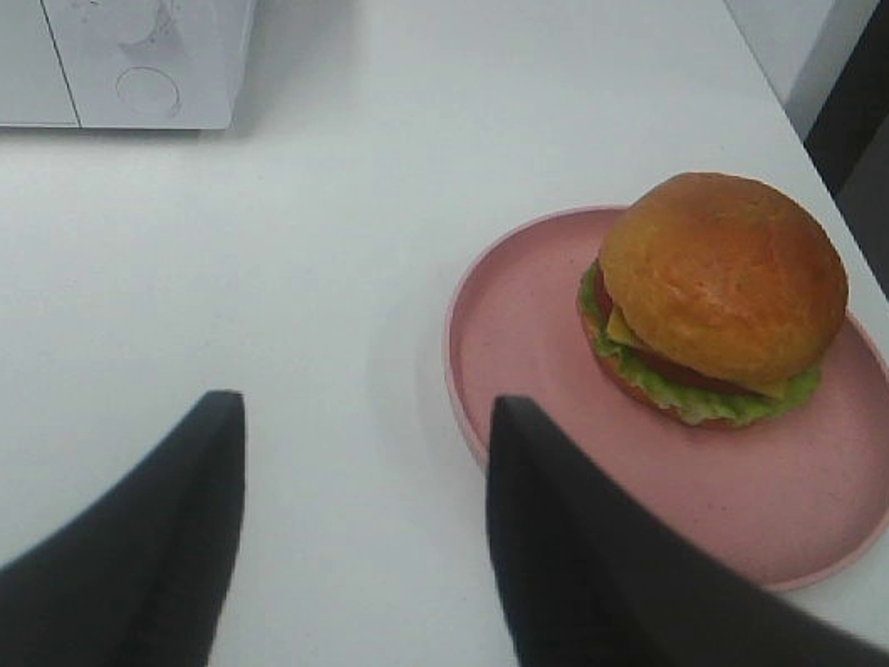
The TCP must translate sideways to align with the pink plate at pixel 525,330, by 8.3 centimeters right.
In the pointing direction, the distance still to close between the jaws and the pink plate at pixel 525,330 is 27.7 centimeters.
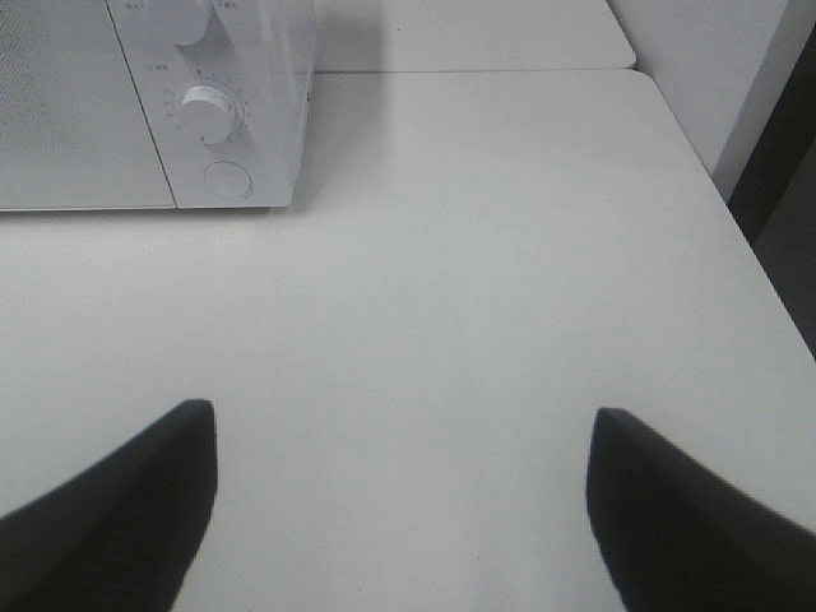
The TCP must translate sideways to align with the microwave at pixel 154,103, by 16.8 centimeters left.
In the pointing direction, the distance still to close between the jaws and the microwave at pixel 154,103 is 36.2 centimeters.
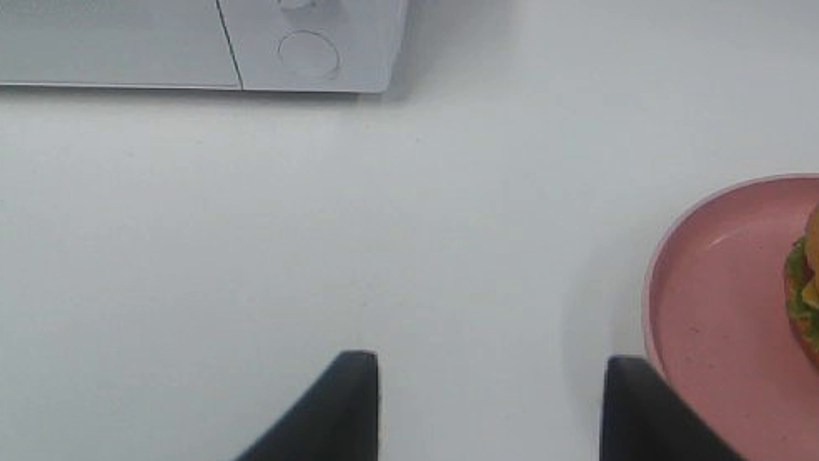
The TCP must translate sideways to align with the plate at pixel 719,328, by 11.7 centimeters right.
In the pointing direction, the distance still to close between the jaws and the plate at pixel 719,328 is 26.1 centimeters.
